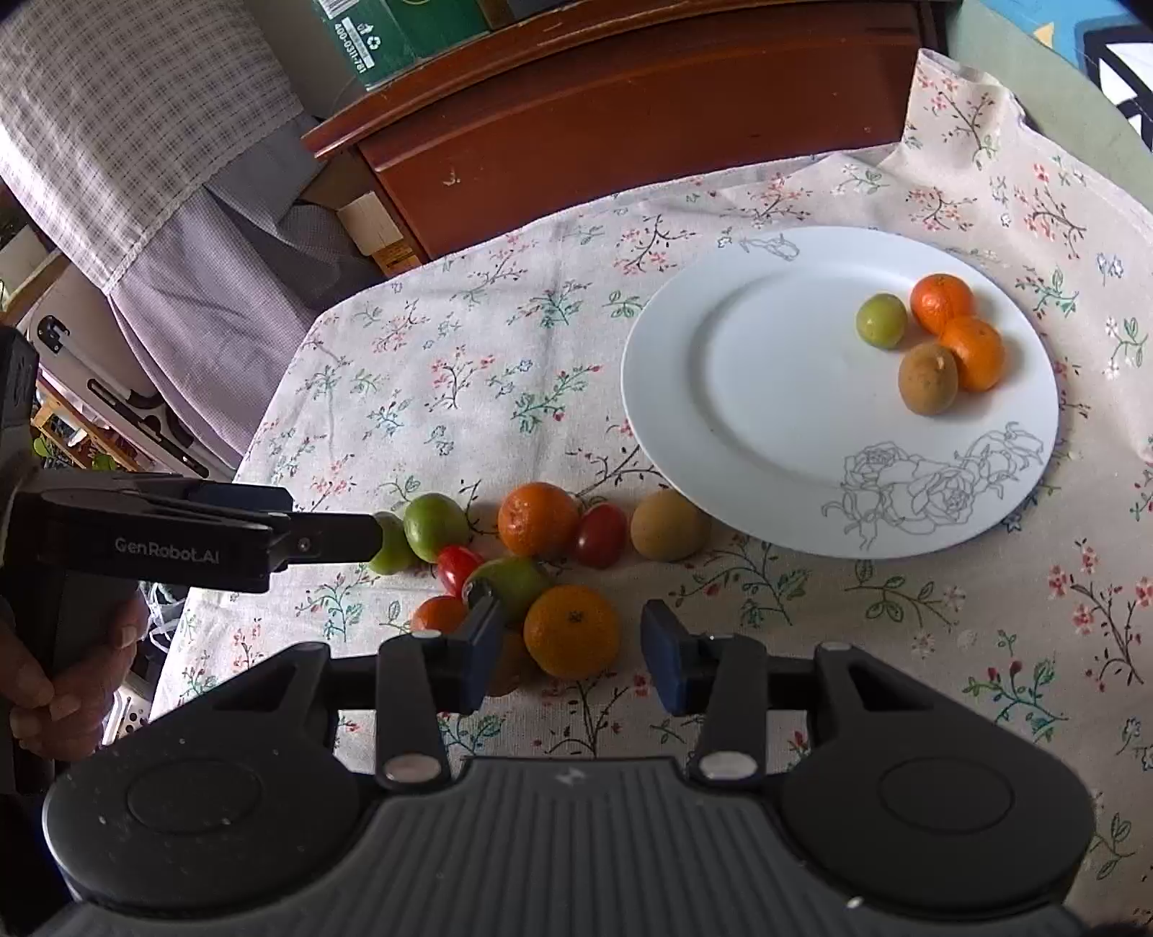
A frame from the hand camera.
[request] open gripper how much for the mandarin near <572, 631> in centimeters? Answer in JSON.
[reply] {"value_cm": 3.4}
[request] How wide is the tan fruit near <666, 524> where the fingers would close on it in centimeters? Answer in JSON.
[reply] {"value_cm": 2.8}
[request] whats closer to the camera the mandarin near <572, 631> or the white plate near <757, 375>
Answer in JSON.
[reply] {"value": "mandarin"}
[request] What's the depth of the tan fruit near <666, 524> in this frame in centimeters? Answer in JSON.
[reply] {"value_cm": 19.3}
